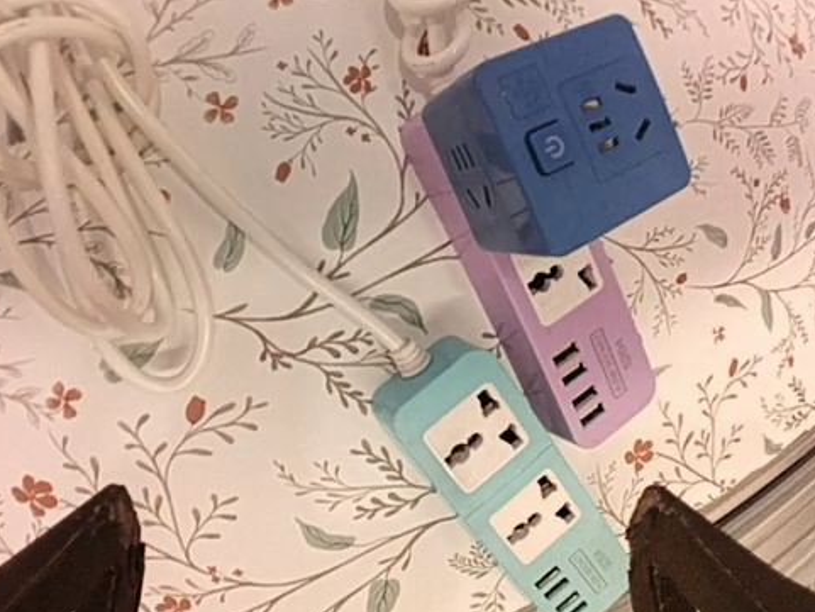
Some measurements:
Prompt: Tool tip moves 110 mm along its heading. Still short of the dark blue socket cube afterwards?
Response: no

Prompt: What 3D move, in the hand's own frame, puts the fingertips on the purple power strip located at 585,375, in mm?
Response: right by 82 mm; down by 60 mm; forward by 115 mm

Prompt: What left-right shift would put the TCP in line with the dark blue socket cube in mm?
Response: right by 47 mm

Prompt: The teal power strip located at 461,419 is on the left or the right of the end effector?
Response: right

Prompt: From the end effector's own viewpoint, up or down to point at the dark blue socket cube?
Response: up

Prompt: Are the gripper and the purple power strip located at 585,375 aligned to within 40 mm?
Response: no

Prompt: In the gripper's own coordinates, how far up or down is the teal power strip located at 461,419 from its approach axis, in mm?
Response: down by 65 mm

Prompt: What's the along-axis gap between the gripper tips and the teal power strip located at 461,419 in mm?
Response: 98 mm

